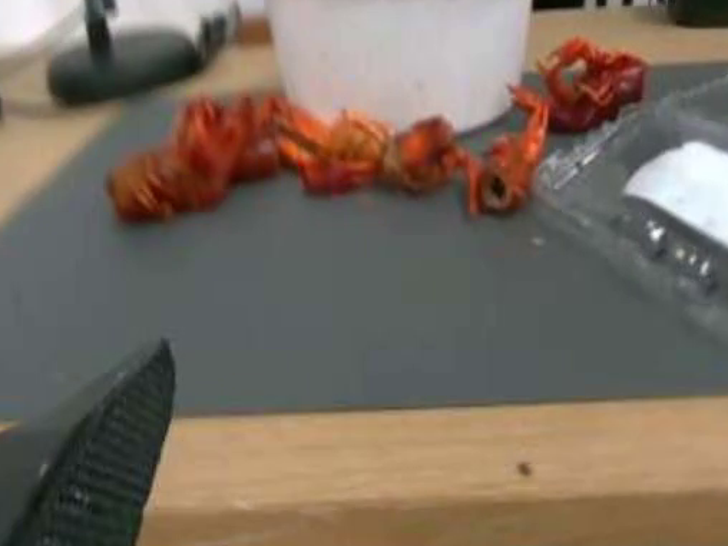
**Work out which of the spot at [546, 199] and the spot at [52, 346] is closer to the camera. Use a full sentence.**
In this photo, of the spot at [546, 199] and the spot at [52, 346], the one closer to the camera is the spot at [52, 346].

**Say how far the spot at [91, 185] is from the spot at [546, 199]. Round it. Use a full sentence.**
The 3D distance between the spot at [91, 185] and the spot at [546, 199] comes to 12 inches.

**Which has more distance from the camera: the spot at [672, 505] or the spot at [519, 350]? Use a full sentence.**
When the spot at [519, 350] and the spot at [672, 505] are compared by camera distance, the farther is the spot at [519, 350].

